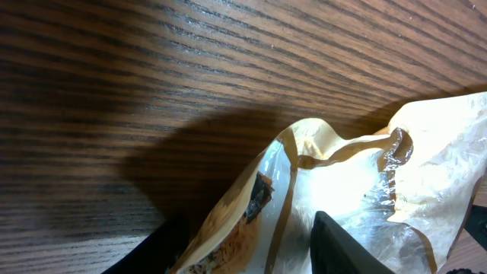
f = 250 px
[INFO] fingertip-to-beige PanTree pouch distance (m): 0.07
